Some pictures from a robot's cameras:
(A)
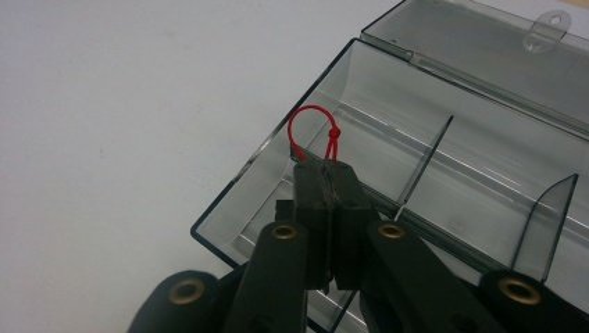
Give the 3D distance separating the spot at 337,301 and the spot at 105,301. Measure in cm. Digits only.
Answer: 10.9
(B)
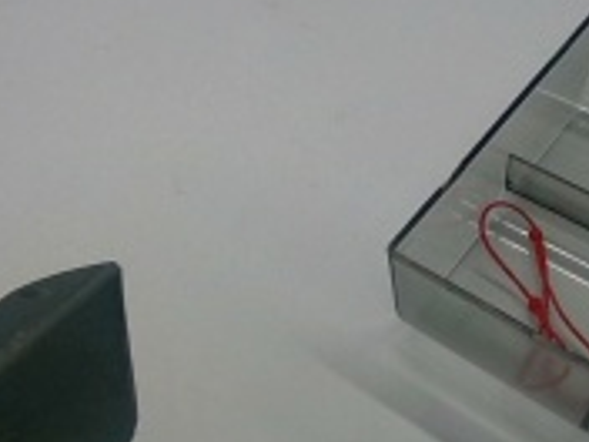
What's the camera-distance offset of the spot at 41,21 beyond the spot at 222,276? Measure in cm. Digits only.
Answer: 9.8
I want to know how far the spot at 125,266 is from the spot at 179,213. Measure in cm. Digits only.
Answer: 2.6
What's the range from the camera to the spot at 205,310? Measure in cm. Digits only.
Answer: 23.5
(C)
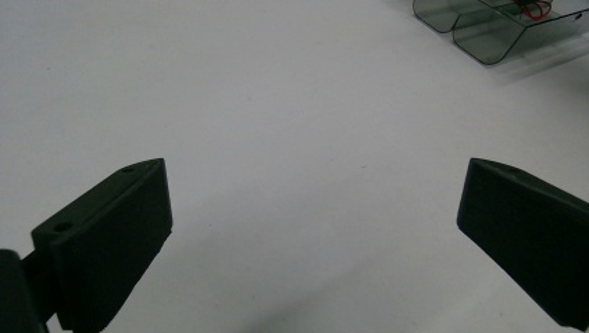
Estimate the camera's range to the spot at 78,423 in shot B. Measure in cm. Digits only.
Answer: 8.1
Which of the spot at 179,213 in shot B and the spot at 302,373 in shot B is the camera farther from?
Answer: spot at 179,213 in shot B
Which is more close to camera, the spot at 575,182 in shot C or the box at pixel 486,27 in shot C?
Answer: spot at 575,182 in shot C
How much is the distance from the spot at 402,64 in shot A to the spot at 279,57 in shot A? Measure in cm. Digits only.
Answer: 9.0
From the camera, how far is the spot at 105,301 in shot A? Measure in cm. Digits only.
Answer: 14.2
